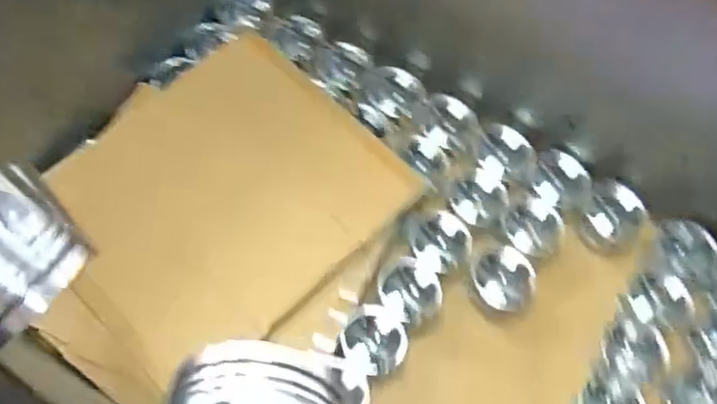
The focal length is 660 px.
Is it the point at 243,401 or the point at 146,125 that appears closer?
the point at 243,401

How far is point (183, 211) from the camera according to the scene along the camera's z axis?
4.182ft

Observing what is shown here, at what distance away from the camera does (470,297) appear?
105.3 cm

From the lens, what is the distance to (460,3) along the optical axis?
1073mm

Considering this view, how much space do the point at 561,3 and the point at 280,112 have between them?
20.04 inches

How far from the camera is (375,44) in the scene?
3.958 ft

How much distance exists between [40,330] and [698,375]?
930 mm

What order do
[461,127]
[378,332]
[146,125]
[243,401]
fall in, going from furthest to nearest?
[146,125]
[461,127]
[378,332]
[243,401]

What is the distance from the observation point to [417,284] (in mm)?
989

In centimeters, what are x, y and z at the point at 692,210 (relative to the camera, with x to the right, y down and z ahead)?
(50.9, 1.2, 101.5)

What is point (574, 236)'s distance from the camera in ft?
3.57

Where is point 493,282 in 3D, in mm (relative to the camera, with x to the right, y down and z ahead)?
(206, 123, 1012)

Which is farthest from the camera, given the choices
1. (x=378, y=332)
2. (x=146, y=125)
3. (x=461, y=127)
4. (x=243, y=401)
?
(x=146, y=125)

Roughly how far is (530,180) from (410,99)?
244 millimetres

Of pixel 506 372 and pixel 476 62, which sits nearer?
pixel 506 372

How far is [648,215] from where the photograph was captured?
1.05 m

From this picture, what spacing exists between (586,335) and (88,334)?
28.69 inches

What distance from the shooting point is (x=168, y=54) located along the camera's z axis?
3.673ft

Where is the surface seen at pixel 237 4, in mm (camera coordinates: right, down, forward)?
(-220, -360, 1213)

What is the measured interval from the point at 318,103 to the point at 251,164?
0.18 metres

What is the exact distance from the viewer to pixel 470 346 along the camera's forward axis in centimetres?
105.3

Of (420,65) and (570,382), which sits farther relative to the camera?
(420,65)

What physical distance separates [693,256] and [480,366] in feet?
1.21
